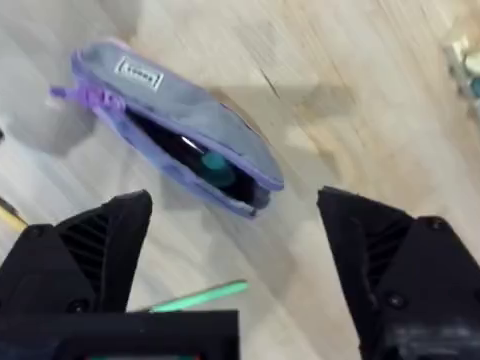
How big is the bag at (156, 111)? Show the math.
Real size ≈ 21.8 cm
Opposite edges: (74, 53), (270, 192)
Size in the image = √((270 - 74)² + (192 - 53)²) = 240 px
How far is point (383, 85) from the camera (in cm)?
39.3
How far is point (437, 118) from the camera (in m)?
0.41
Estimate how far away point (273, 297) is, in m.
0.44
